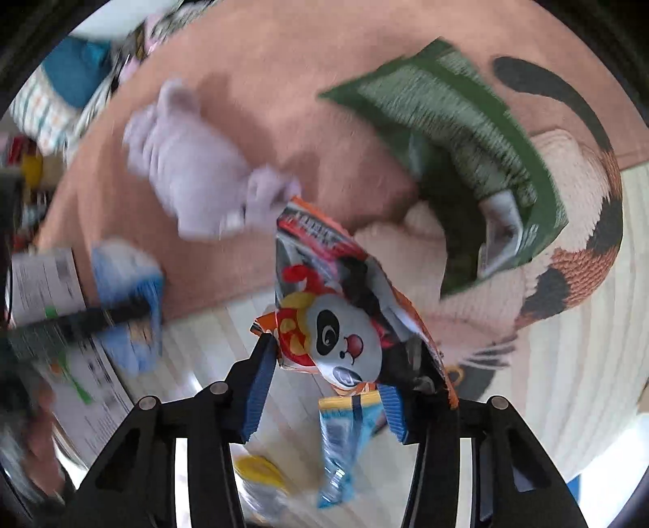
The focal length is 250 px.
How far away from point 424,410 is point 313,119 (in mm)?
129

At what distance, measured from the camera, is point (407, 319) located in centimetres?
7.0

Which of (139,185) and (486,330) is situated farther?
(139,185)

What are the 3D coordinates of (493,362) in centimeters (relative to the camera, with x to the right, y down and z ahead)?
(9.5, 4.8, 10.9)

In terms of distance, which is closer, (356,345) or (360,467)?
(356,345)

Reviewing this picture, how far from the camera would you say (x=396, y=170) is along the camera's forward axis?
10.2 cm

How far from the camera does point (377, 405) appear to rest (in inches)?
4.81

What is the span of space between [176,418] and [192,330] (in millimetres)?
99

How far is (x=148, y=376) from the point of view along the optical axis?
187mm

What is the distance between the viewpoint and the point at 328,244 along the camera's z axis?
77mm

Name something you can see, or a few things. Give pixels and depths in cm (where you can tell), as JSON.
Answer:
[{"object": "orange panda snack bag", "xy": [340, 320], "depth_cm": 7.9}, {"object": "cat-shaped mat", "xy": [575, 227]}]

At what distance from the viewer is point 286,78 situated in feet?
0.327

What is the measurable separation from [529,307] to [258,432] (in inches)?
8.05

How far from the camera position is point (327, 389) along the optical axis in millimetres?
138

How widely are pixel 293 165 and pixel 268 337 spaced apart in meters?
0.080

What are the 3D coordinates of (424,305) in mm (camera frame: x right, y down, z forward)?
(49, 14, 112)

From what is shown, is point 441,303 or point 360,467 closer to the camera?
point 441,303

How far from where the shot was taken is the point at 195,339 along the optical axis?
0.154 meters
